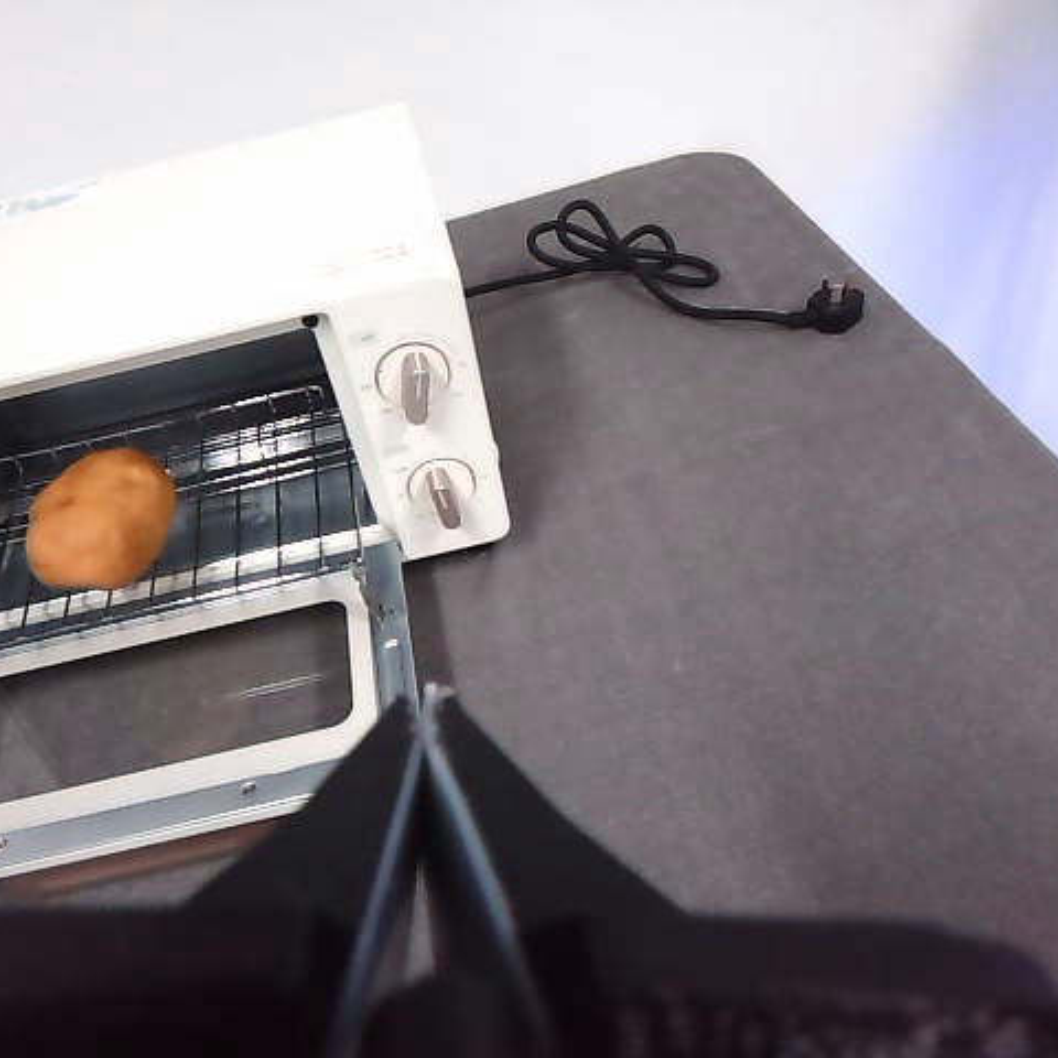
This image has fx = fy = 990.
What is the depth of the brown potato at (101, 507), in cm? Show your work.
Actual size ~ 7.3 cm
Endpoints: (101, 450), (101, 587)
Size in pixels = 587 - 450 = 137 px
Depth = focal length * actual size / size in pixels = 990 * 7.3 / 137 = 52.8 cm
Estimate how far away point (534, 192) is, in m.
0.93
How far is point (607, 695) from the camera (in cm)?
51.9
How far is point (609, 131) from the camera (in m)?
0.90
